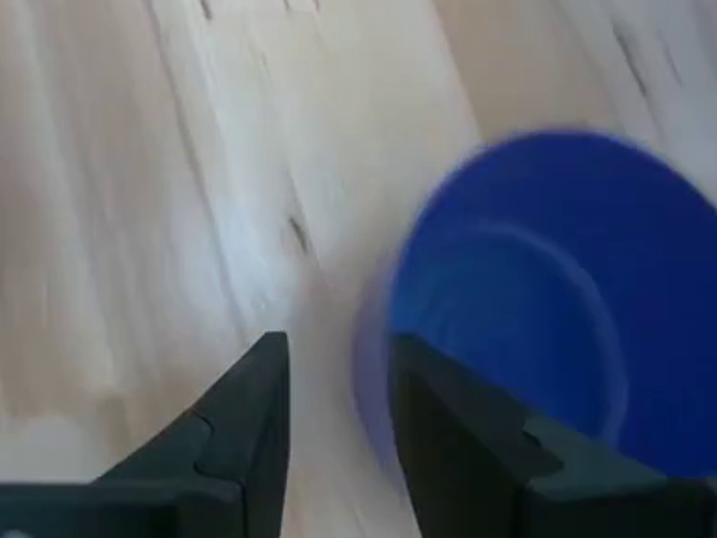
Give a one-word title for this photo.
Gripper
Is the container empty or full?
The container looks empty.
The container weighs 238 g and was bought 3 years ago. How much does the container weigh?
238 g
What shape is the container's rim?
Round
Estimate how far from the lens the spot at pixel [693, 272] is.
18 cm
